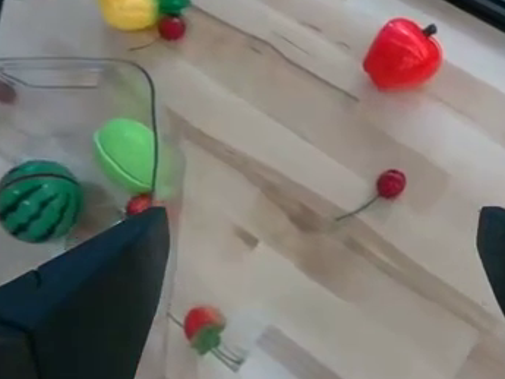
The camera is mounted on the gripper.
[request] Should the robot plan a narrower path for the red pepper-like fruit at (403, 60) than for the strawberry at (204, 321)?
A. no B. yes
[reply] A
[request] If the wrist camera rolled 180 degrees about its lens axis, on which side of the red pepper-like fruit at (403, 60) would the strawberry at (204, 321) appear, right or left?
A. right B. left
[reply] A
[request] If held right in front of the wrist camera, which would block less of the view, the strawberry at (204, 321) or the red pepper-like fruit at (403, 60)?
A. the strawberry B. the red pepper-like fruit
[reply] A
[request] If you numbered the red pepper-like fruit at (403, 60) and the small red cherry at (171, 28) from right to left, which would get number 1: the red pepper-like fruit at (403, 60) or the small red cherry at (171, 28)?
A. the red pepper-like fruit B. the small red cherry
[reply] A
